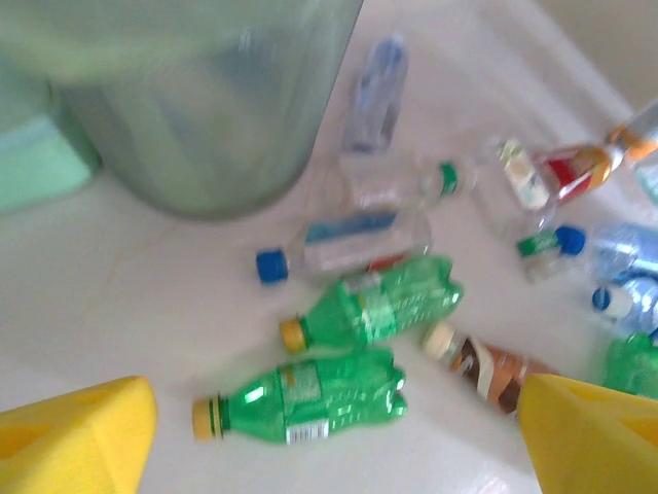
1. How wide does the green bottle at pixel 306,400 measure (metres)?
0.06 m or so.
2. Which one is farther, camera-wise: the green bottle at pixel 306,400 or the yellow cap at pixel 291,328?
It would be the yellow cap.
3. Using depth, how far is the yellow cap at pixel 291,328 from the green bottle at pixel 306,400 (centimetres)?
That's roughly 7 cm.
